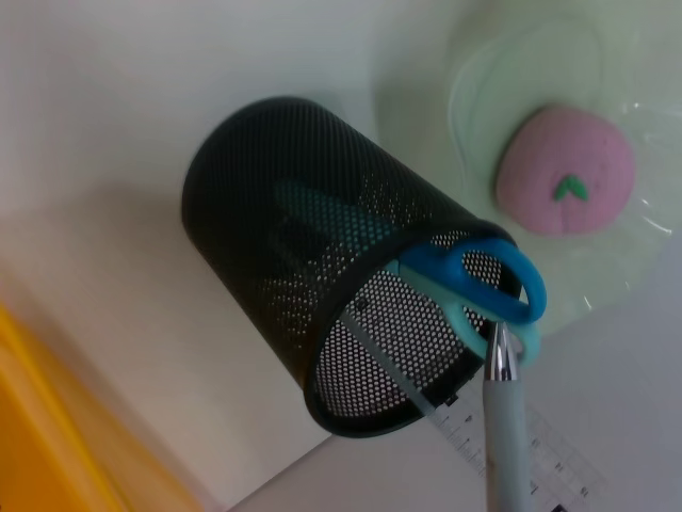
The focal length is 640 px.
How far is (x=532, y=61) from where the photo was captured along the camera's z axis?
0.313 meters

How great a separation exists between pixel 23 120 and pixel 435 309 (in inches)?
5.88

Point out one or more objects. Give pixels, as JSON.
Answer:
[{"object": "pen", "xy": [505, 427]}]

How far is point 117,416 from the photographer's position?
0.293 meters

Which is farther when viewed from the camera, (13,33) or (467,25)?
(467,25)

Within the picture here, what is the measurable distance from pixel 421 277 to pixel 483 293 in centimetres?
2.0

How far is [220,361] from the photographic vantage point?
0.309 m

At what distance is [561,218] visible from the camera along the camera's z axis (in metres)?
0.326

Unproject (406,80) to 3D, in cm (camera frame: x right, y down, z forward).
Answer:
(2.5, -7.7, 28.1)

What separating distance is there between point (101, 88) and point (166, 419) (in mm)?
165

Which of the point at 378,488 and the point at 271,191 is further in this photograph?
the point at 378,488

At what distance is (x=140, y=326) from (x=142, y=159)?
7.7cm

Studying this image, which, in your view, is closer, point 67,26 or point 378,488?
point 67,26

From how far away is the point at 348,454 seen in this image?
1.293 ft

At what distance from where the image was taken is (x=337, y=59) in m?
0.256

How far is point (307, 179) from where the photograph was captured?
0.214 meters

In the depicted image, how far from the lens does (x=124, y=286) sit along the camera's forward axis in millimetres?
258

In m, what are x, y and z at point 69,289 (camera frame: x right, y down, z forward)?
(-0.105, 0.012, 0.246)
